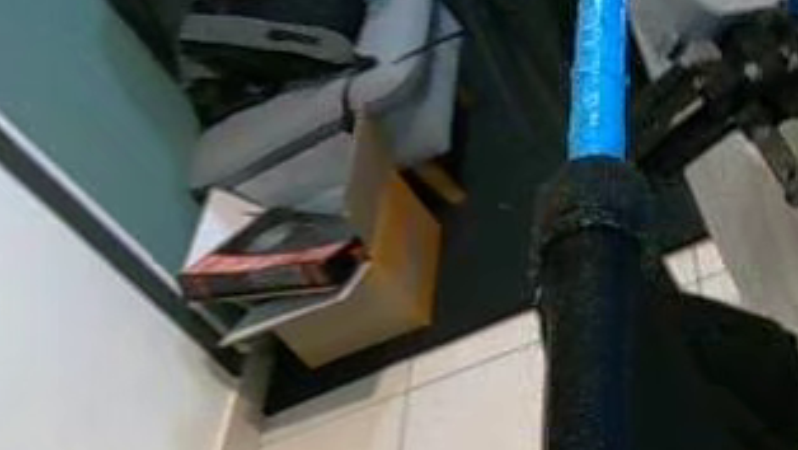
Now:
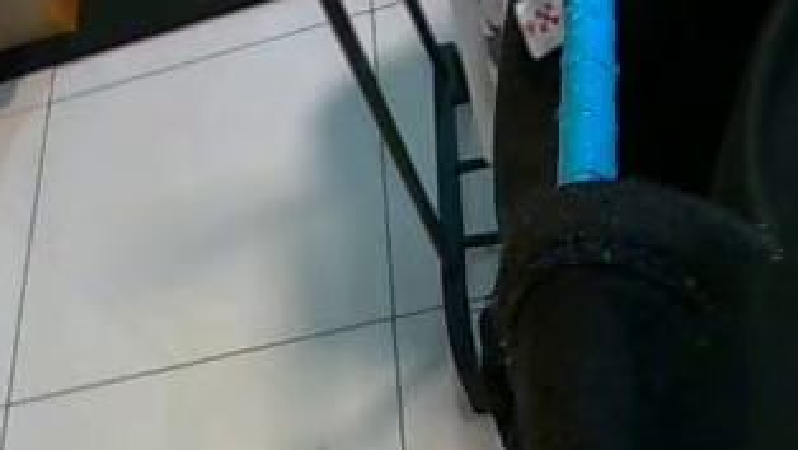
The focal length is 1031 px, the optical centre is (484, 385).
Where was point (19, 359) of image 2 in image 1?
out of view
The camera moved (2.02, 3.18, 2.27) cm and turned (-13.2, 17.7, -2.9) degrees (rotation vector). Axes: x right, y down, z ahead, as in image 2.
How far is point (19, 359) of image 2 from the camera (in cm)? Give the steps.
In image 1: out of view, so can't triangulate
Estimated depth ≈ 135.3 cm
